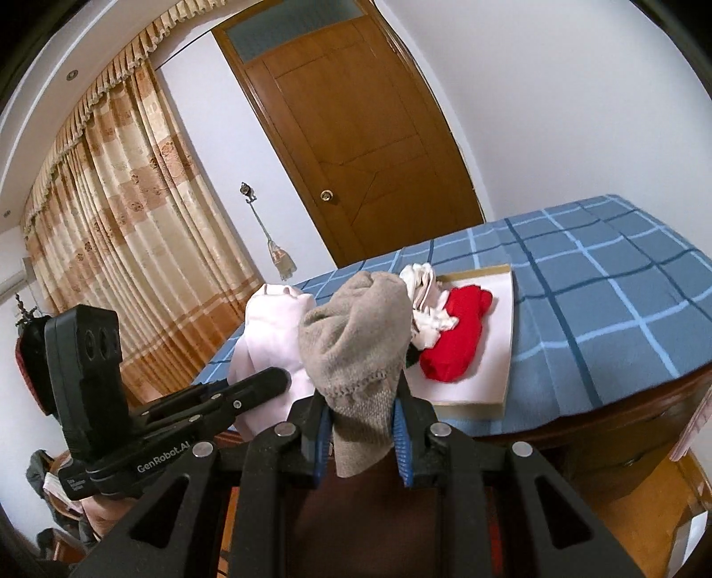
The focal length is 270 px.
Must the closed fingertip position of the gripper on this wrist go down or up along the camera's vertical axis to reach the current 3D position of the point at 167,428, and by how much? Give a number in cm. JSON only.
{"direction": "down", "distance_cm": 2.6}

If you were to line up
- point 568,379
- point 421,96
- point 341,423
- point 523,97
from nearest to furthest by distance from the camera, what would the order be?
point 341,423 → point 568,379 → point 523,97 → point 421,96

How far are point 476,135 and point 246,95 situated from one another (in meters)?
1.280

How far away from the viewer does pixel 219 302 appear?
1.568 metres

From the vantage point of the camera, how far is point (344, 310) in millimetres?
98

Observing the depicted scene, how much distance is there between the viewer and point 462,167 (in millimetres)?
1359

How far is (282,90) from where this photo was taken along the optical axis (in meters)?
1.111

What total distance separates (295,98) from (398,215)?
0.906 m

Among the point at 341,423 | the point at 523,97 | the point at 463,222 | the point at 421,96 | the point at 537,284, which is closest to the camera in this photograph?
the point at 341,423

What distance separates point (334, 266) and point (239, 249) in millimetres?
592

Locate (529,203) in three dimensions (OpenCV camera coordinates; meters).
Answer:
(0.760, -0.464, 1.002)

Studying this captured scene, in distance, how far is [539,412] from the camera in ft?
0.655

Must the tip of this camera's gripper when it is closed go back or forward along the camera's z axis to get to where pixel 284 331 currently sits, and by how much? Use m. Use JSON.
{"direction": "forward", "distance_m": 0.042}

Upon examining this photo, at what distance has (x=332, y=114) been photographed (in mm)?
1201

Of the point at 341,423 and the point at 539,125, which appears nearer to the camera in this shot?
the point at 341,423

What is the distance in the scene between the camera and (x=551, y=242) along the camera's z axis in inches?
16.65

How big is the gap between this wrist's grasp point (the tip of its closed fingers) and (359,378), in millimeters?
44

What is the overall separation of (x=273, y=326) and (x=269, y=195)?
147.6 cm

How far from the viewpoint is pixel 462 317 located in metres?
0.312

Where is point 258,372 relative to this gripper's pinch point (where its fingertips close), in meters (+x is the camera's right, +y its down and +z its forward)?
(-0.068, 0.007, 0.038)

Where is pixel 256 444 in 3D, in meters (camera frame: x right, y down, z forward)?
(-0.029, 0.039, 0.067)

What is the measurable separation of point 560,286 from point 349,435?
1.243ft

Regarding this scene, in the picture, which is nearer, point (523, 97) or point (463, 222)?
point (523, 97)

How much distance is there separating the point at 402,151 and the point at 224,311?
1432mm

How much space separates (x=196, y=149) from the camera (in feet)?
4.017

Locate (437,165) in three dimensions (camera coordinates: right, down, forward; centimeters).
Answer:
(43.1, -79.4, 135.5)

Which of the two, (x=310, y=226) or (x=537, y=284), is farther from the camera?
(x=310, y=226)
